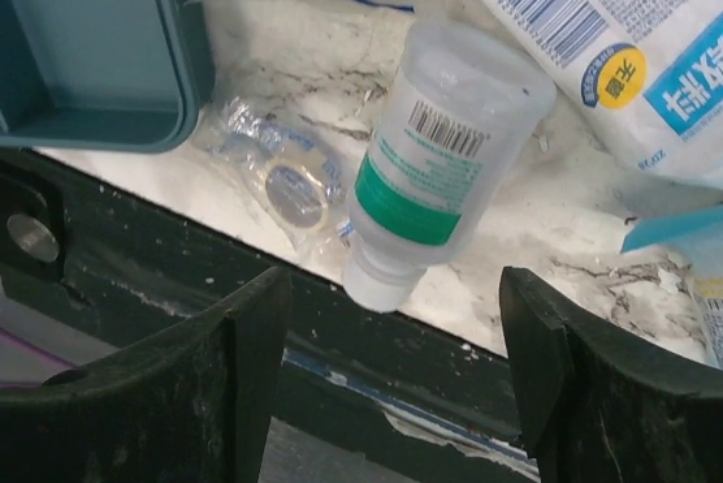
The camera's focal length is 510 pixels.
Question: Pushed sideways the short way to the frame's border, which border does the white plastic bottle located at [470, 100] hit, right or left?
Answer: right

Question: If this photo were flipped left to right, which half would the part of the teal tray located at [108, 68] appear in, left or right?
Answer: right

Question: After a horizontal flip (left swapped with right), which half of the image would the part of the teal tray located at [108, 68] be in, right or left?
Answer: right

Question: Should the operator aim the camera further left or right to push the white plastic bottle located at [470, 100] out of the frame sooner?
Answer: left

